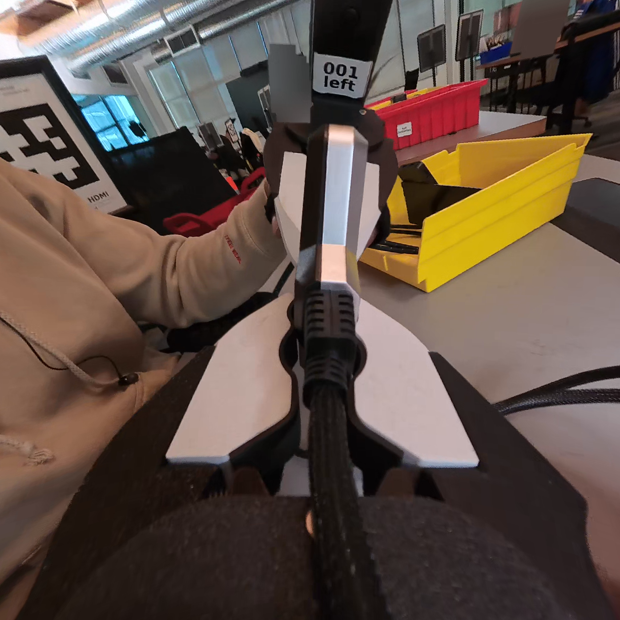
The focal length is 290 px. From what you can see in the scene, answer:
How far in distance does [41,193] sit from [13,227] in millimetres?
65

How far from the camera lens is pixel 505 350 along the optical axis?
0.265 metres

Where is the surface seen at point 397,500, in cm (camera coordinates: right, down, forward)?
(1.6, 3.4, 5.1)

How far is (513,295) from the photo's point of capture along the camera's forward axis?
1.045 feet

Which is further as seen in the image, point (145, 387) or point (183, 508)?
point (145, 387)

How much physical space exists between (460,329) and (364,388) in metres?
0.268

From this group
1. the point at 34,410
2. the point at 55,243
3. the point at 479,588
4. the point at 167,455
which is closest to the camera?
the point at 479,588

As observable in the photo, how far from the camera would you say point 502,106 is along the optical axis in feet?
11.416

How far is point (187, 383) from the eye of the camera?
81 mm

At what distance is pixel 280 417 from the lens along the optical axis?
7.1cm

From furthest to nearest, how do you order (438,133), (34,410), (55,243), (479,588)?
(438,133)
(55,243)
(34,410)
(479,588)

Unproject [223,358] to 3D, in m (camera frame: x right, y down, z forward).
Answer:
(-0.026, 0.015, 0.090)

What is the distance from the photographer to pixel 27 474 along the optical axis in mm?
238

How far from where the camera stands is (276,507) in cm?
5.1

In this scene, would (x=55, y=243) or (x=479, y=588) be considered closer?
(x=479, y=588)

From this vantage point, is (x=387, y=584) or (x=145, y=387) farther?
(x=145, y=387)

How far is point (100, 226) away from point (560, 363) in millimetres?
526

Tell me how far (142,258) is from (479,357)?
0.422m

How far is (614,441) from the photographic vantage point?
18.1cm

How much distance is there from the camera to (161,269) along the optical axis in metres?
0.414

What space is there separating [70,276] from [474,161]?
24.68 inches

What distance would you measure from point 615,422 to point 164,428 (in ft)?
0.910

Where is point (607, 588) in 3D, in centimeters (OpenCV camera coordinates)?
(14.8, 13.8, 13.4)
